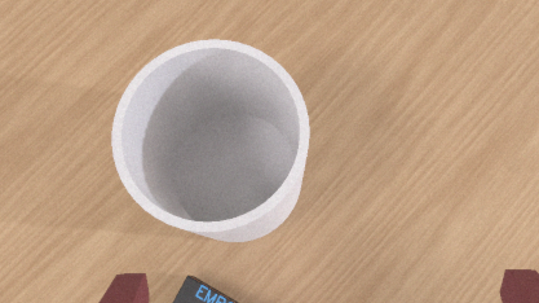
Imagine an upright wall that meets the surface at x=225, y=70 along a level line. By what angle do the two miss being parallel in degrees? 0°.
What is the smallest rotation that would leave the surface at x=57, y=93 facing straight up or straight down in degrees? 0°.
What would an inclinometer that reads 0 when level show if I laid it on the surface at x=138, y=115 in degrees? 90°.
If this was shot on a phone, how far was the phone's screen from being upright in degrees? 78°.
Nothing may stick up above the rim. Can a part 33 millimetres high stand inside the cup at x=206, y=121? Yes.
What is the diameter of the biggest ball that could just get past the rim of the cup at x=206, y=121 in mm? 47 millimetres.
